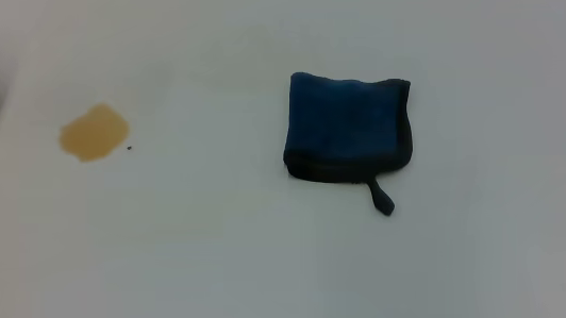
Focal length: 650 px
(1) Which way, left or right in the camera's view, would the rag near column 347, row 127 move if kicked on the side turned away from the stain near column 94, row 132?
Solution: Left.
(2) If the picture were rotated 270 degrees clockwise, would the rag near column 347, row 127 appear below or above the stain near column 94, row 132?
Solution: Above.
